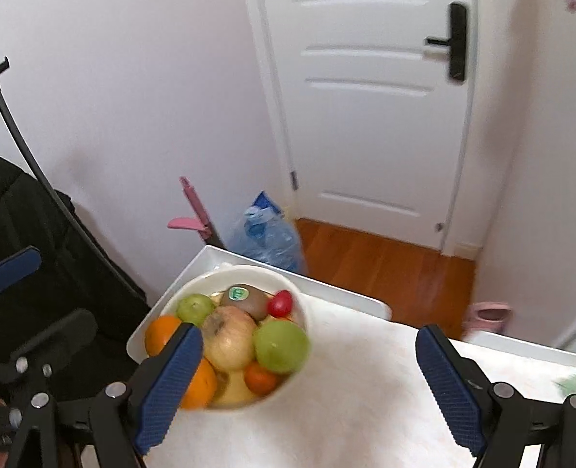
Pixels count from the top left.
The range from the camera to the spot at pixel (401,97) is nine hundred seventeen millimetres.
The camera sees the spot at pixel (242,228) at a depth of one thousand fifty-three millimetres.
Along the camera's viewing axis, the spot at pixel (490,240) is nine hundred ninety-nine millimetres out.
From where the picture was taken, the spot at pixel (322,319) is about three hundred fifty-two millimetres away.
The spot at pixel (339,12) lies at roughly seven hundred ninety-nine millimetres from the camera.
